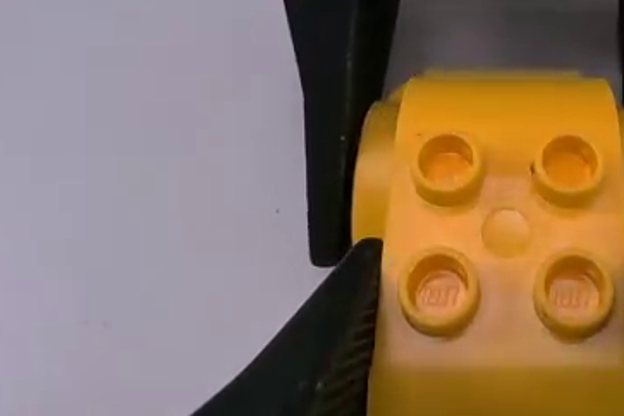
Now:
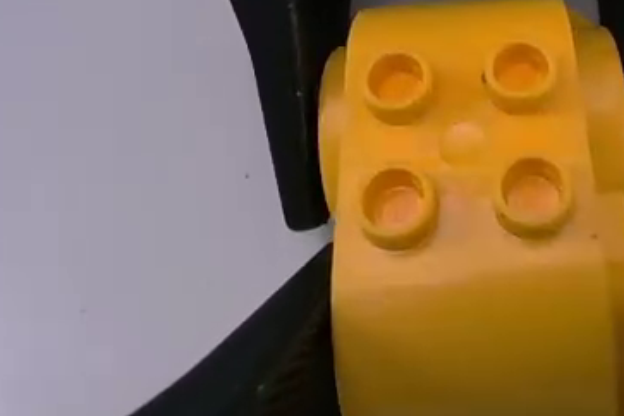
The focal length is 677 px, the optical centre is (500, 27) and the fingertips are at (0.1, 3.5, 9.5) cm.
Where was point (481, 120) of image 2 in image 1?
[526, 210]
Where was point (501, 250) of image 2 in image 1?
[539, 346]
